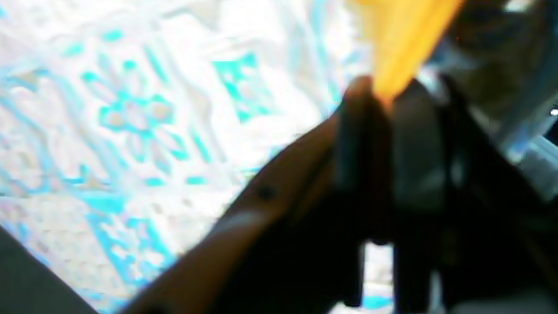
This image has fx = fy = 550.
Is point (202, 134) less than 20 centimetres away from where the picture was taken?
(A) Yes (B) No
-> (B) No
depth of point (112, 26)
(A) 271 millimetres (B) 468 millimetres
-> (A) 271 millimetres
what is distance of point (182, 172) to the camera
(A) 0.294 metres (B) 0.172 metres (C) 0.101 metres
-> (A) 0.294 metres
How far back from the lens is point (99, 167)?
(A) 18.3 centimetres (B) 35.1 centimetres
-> (B) 35.1 centimetres
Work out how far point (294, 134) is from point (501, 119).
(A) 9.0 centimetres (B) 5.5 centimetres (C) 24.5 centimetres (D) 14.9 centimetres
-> (A) 9.0 centimetres
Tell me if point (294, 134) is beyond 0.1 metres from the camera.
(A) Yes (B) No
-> (A) Yes
